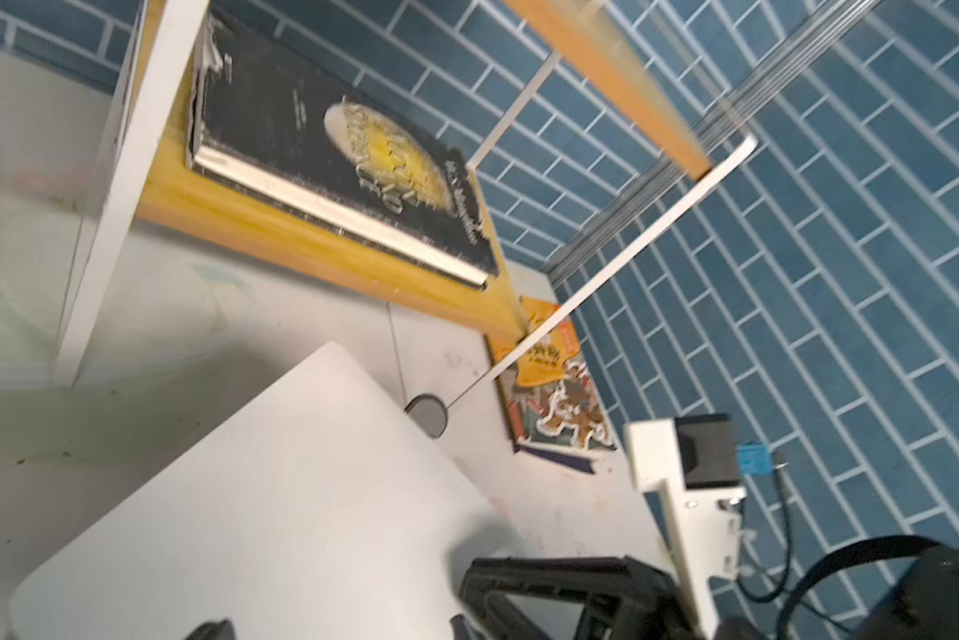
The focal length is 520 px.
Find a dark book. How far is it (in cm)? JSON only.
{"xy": [293, 141], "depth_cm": 31.4}
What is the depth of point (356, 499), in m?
0.27
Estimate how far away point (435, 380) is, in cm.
57.8
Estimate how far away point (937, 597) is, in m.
0.18
